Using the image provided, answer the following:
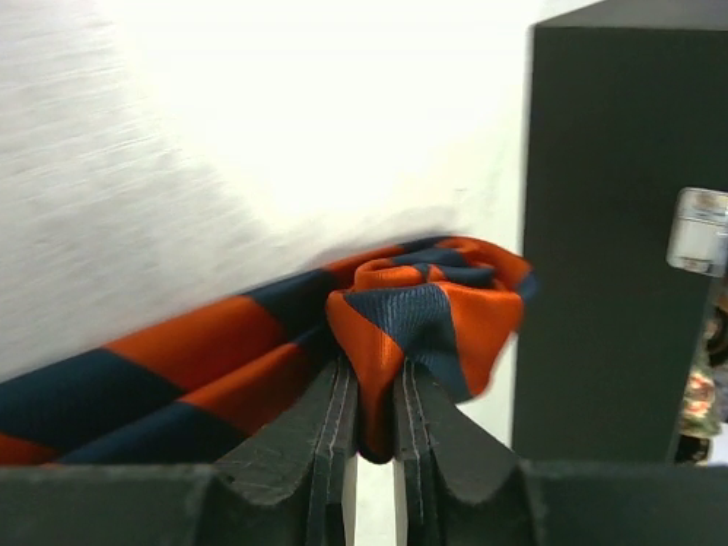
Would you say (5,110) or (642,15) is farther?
(642,15)

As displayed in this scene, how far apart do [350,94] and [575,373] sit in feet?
0.58

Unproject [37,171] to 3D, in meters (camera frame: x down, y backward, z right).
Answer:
(-0.016, -0.092, -0.052)

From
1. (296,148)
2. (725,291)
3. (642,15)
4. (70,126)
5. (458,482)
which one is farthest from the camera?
(725,291)

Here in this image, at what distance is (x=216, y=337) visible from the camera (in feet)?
0.41

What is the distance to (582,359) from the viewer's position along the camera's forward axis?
25.1 cm

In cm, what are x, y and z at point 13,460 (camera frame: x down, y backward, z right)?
(3.2, -9.6, -5.9)

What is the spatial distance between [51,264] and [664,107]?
0.18 m

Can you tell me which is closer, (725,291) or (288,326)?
(288,326)

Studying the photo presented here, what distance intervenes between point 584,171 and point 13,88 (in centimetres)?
18.4

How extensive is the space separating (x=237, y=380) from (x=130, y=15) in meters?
0.07

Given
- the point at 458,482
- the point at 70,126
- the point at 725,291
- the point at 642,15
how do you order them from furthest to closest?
1. the point at 725,291
2. the point at 642,15
3. the point at 70,126
4. the point at 458,482

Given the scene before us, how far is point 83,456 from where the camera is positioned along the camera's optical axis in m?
0.10

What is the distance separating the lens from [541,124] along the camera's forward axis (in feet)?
0.71

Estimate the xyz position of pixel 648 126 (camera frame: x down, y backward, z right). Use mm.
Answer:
(-49, -190, 95)

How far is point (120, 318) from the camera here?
0.360 feet

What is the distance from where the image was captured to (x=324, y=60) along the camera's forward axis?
0.13 meters

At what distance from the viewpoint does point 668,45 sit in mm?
177

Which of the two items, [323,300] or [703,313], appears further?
[703,313]

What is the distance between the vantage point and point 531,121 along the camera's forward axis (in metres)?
0.22

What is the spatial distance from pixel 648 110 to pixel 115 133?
16.5 centimetres

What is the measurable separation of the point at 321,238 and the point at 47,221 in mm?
67

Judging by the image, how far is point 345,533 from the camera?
102 millimetres
